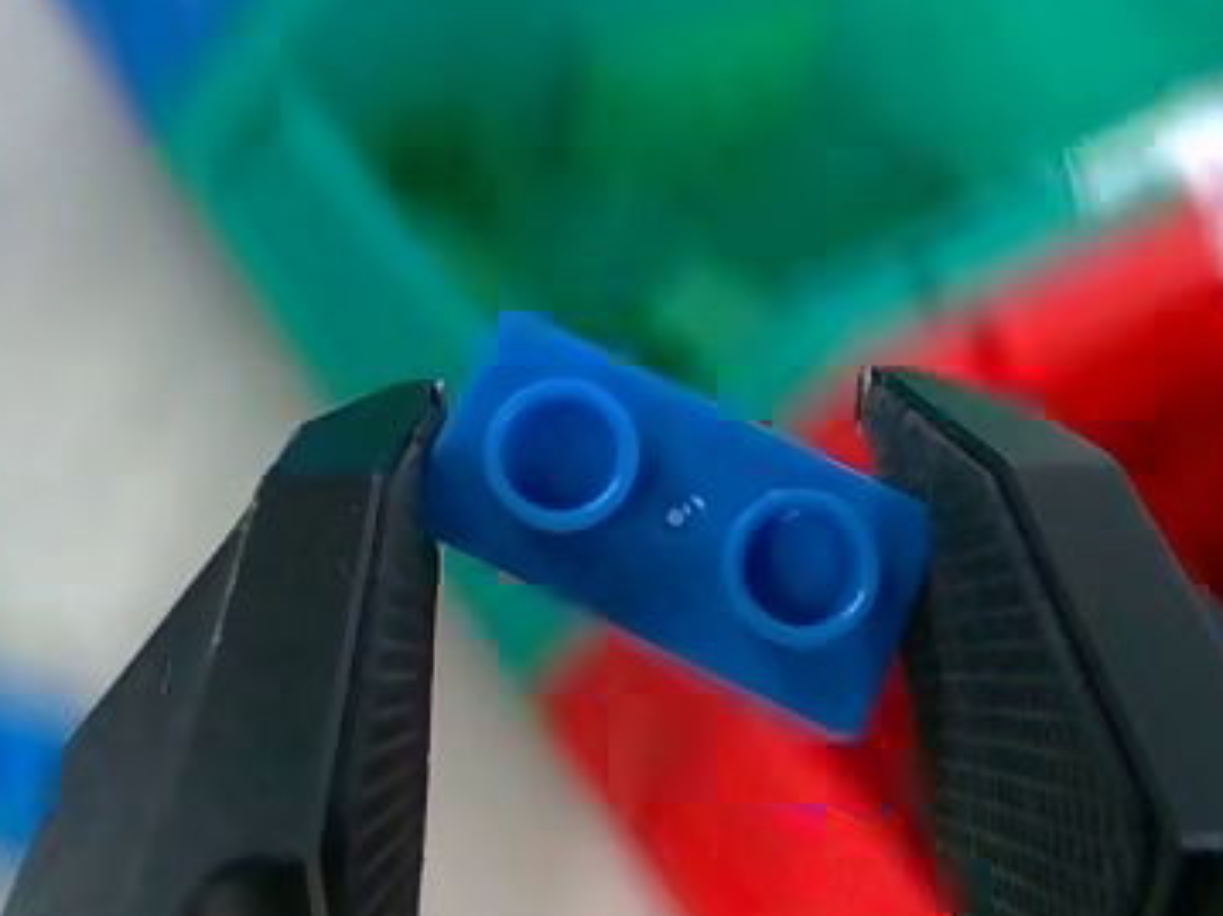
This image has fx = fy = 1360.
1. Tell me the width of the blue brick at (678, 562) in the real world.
15 millimetres
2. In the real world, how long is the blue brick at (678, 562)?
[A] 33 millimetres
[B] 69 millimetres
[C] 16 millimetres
A
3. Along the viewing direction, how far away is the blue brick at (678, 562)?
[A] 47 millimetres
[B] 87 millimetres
B
